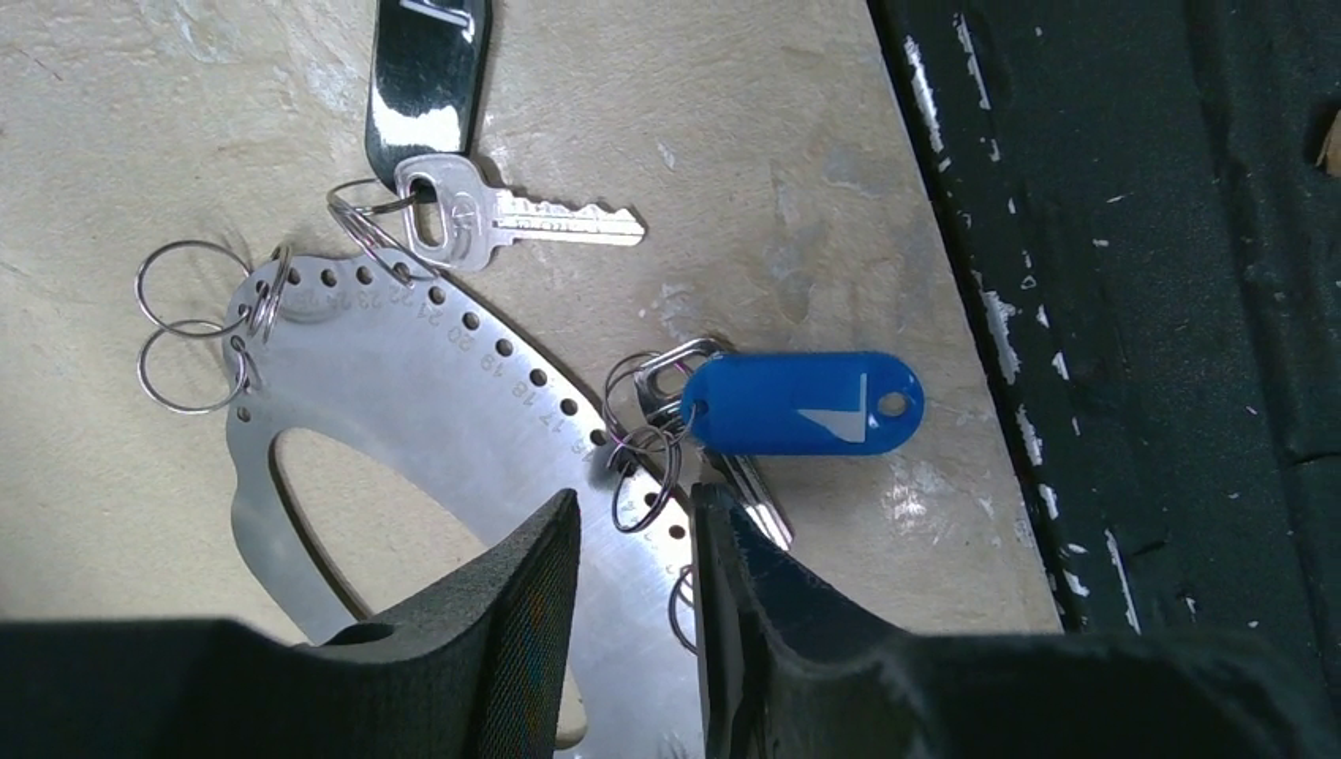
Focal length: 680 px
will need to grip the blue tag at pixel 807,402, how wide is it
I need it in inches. Best guess: 0.9 inches.
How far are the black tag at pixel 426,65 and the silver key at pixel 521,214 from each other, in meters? Roughly 0.033 meters.
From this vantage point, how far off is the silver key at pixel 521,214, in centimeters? About 14.3 centimeters from the camera.
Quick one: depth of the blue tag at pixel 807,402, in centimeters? 13.9 centimeters or so.
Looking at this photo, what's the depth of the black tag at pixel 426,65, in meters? Looks like 0.133 meters.
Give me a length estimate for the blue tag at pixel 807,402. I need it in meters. Around 0.050 meters long.
